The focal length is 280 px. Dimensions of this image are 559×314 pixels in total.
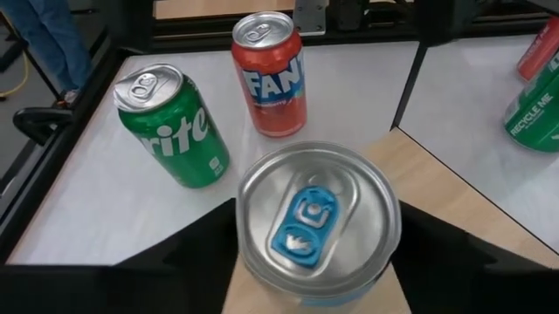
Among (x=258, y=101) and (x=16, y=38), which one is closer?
(x=258, y=101)

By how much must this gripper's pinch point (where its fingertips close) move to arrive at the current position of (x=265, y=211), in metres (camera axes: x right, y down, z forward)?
(-0.015, -0.003, -0.023)

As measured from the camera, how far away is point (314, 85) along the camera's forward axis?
14.85 inches

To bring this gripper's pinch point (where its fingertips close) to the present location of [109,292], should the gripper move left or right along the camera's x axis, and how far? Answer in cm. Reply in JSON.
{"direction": "left", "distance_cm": 3.4}

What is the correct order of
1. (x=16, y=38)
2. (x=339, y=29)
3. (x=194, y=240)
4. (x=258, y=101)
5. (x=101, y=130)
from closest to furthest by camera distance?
(x=194, y=240)
(x=258, y=101)
(x=101, y=130)
(x=339, y=29)
(x=16, y=38)

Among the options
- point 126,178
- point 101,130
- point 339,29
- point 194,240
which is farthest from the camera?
point 339,29

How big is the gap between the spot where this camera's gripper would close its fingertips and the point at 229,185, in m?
0.207

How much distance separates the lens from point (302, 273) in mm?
77

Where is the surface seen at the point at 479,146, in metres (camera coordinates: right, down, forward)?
(0.210, -0.014, 0.299)

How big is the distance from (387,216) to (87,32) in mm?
2848

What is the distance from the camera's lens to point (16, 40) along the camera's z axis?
2.219 meters

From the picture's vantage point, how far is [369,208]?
8.4cm

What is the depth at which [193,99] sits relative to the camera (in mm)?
226

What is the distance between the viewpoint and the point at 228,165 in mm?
320

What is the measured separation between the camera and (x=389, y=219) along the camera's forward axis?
8.2 centimetres

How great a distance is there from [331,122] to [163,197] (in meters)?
0.209

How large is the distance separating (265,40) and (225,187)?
153 mm

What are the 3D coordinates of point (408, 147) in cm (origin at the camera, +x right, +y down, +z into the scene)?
(11.5, -1.1, 25.6)

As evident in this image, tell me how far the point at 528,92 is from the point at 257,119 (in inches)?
10.43

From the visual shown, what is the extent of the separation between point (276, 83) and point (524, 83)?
0.312m

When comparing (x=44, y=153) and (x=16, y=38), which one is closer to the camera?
(x=44, y=153)

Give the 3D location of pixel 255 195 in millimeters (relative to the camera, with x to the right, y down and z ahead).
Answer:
(-8, 11, 89)

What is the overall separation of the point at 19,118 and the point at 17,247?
0.171 metres

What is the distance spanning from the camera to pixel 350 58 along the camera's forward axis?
0.400 m

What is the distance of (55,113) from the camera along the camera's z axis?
0.362 m

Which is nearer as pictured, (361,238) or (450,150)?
(361,238)

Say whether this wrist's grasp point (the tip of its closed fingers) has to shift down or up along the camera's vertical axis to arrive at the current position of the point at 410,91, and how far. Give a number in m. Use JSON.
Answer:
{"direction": "up", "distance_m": 0.077}
